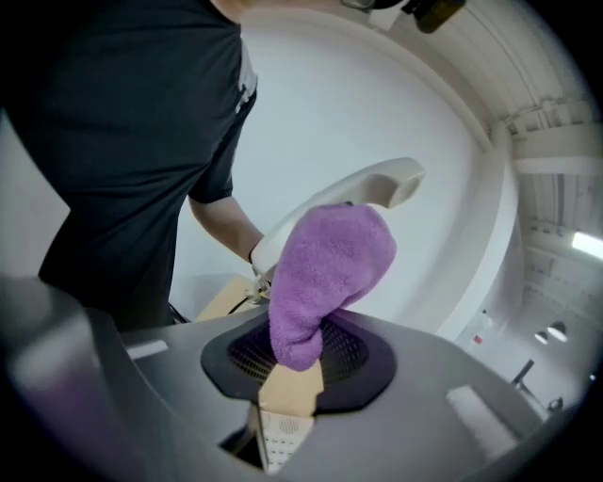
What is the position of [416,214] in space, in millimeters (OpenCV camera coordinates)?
(711, -146, 742)

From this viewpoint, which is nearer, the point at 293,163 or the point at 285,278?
the point at 285,278

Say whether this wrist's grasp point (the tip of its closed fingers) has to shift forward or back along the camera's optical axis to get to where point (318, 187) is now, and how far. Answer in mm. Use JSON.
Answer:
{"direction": "forward", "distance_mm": 589}

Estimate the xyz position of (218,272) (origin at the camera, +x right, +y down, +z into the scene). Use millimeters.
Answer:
(-486, 201, 736)

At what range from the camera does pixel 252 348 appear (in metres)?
0.066

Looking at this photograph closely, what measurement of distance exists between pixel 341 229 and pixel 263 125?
2.684 ft

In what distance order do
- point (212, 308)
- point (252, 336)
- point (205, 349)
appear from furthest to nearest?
point (212, 308), point (252, 336), point (205, 349)

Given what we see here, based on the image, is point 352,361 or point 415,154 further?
point 415,154

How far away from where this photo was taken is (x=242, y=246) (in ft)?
0.998

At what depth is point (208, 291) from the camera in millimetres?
760

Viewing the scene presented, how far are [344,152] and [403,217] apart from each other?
515mm

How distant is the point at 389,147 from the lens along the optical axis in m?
0.655

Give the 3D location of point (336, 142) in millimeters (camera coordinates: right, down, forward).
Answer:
(176, -493, 647)

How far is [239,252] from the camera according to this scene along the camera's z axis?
30.7cm

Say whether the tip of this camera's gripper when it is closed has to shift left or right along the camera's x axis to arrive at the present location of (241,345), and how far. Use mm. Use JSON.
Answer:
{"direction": "left", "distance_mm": 23}

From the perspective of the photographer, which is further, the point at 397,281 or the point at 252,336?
the point at 397,281

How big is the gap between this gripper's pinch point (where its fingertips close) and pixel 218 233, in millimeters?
296

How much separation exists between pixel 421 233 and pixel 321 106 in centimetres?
97.3

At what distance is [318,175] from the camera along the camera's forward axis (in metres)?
0.682

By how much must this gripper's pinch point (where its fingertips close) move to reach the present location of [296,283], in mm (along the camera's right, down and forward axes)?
(3, -27, -29)

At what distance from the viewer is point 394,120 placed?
2.016ft

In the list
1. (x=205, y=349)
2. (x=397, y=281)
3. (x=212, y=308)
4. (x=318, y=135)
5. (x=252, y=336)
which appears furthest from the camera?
(x=397, y=281)

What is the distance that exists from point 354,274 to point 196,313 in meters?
1.178

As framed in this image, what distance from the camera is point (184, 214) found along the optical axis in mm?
652

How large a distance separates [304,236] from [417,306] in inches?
52.46

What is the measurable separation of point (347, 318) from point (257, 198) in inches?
28.14

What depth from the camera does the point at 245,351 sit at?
0.060 m
